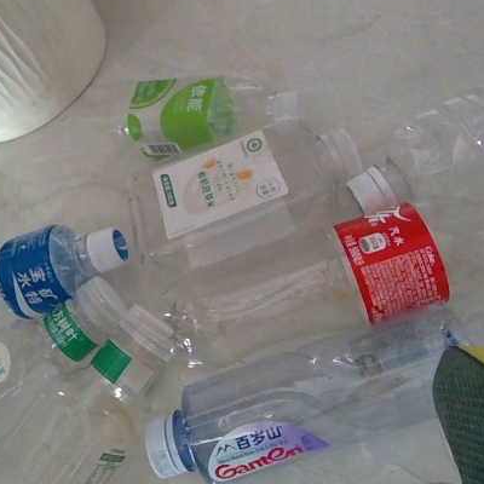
Prompt: I'm trying to aim at the purple-labelled bottle seen at (294, 419) — tell me the sideways and up/down shift. Reply in plain English.
Response: To aim the arm at the purple-labelled bottle seen at (294, 419), jog it 50mm to the right and 135mm down.

Prompt: Report the distance the purple-labelled bottle seen at (294, 419) lies ahead of the fingertips along the gripper's heading. Reply in plain English.
Response: The gripper's remaining advance to be level with the purple-labelled bottle seen at (294, 419) is 97mm.

